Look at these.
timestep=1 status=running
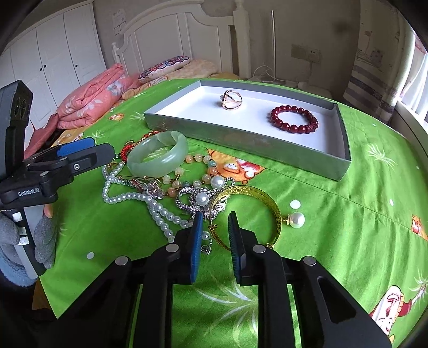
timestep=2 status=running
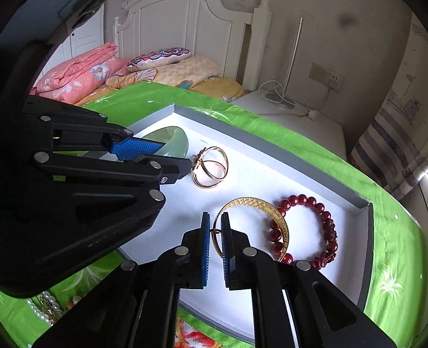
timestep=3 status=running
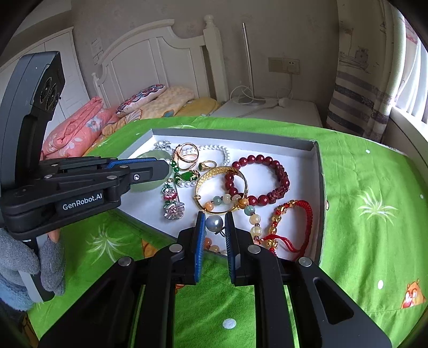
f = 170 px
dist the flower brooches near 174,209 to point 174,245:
0.087 m
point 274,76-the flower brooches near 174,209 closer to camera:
the flower brooches near 174,209
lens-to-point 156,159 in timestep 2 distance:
0.104 m
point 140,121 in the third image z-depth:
0.446 m
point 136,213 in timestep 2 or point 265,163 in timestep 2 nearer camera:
point 136,213 in timestep 2
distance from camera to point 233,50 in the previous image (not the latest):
0.768 m
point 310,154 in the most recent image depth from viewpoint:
0.194 m
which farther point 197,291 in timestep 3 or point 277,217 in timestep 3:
point 277,217 in timestep 3
